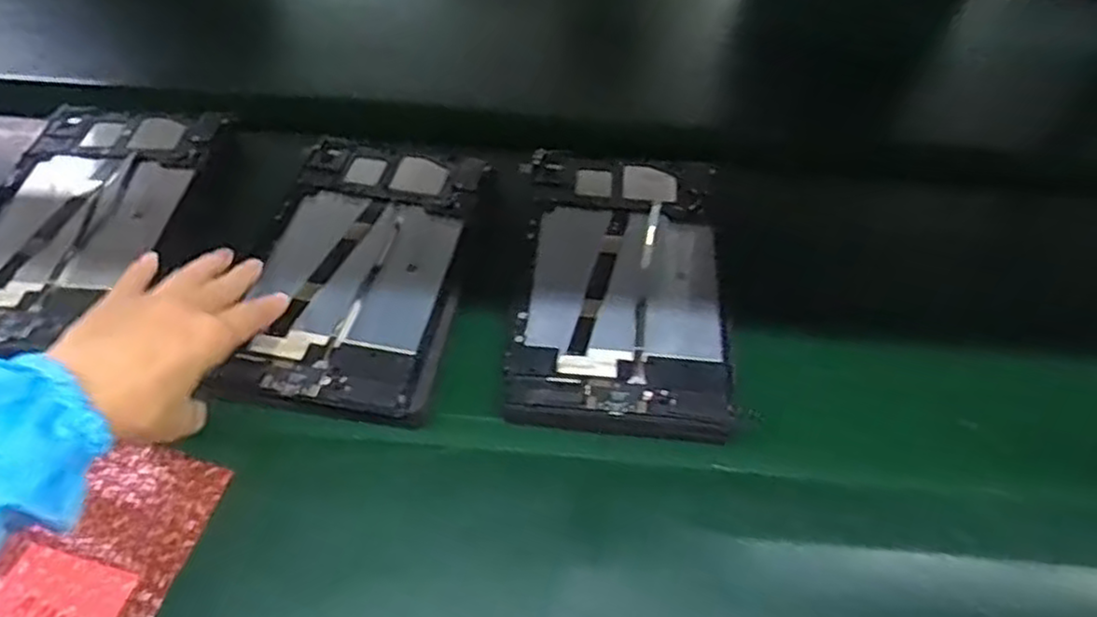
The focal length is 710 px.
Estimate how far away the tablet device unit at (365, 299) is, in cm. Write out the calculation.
Opposite edges: (391, 145), (312, 410)
Real size ≈ 19.9 cm
Size in the image = √((391 - 312)² + (410 - 145)²) = 277 px
Distance from the camera = focal length × real size / size in the image = 710 × 19.9 / 277 = 51.0 cm
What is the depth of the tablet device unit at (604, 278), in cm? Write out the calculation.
Opposite edges: (621, 160), (621, 435)
Real size ≈ 20.0 cm
Size in the image = 435 - 160 = 275 px
Distance from the camera = focal length × real size / size in the image = 710 × 20.0 / 275 = 51.6 cm
